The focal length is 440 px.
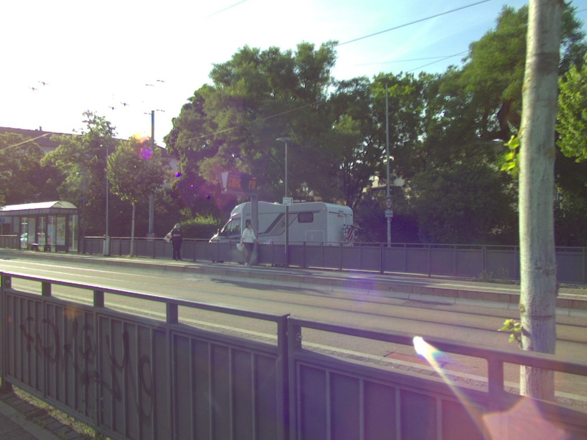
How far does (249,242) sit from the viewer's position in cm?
1606

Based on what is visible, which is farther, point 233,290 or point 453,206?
point 453,206

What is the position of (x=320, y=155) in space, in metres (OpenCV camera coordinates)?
(1.38, -3.37, 24.08)

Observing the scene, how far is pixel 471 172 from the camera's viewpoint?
21.0 metres

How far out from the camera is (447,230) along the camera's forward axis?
2063 cm

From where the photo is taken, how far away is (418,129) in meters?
36.4

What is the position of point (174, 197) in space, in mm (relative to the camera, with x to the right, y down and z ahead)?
(-11541, -2140, 41605)

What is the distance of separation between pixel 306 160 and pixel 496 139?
30.9ft

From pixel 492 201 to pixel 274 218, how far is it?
378 inches

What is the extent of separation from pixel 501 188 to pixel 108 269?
57.4 feet

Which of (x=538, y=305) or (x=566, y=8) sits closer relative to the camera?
(x=566, y=8)

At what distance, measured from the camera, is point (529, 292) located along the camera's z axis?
9.84 metres

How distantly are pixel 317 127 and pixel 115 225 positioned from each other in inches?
831

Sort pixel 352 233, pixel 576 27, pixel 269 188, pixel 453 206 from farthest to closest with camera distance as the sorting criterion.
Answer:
pixel 269 188 → pixel 453 206 → pixel 352 233 → pixel 576 27

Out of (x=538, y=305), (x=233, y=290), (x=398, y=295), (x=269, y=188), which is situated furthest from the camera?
(x=269, y=188)

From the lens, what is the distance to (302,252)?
15778 millimetres

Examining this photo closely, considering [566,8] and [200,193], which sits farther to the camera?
[200,193]

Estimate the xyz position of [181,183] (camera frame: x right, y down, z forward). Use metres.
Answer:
(-10.46, -3.33, 40.25)

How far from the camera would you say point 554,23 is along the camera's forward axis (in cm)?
166

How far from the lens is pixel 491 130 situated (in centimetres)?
1993

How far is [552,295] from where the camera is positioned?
9406 millimetres

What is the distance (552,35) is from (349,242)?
51.2 ft

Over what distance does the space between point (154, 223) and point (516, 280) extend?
32.0 metres
